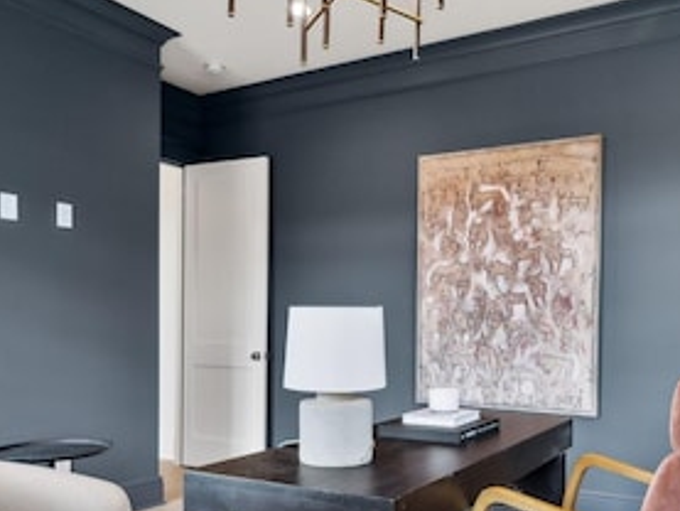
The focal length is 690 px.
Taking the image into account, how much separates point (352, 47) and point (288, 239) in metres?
1.30

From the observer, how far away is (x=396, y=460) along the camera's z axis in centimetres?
171

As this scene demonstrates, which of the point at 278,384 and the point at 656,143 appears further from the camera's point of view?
the point at 278,384

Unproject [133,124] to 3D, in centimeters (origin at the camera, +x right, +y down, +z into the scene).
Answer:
(-113, -70, 412)

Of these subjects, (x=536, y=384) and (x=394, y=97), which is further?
(x=394, y=97)

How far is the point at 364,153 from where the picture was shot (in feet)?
14.9

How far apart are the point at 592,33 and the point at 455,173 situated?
103cm

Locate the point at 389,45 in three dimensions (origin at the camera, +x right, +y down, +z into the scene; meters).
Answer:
(0.32, -1.23, 4.33)

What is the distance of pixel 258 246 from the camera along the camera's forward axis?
4.83 m

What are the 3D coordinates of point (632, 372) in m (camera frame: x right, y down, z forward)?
(1.54, 0.61, 3.44)

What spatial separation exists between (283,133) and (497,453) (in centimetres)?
352

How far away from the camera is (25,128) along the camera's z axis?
11.7 ft

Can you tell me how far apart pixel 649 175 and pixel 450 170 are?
1127mm

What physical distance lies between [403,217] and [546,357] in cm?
126

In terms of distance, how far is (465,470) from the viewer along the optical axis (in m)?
1.61

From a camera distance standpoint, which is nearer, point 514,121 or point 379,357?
point 379,357

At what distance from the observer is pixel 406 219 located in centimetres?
432

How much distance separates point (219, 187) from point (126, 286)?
51.9 inches

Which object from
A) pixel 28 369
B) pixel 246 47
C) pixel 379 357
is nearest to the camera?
pixel 379 357

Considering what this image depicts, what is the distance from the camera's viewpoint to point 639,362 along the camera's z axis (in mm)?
3428

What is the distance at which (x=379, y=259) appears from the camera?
4.40 meters

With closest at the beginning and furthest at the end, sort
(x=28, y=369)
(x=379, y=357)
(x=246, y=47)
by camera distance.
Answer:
(x=379, y=357)
(x=28, y=369)
(x=246, y=47)

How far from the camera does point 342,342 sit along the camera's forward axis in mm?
1603
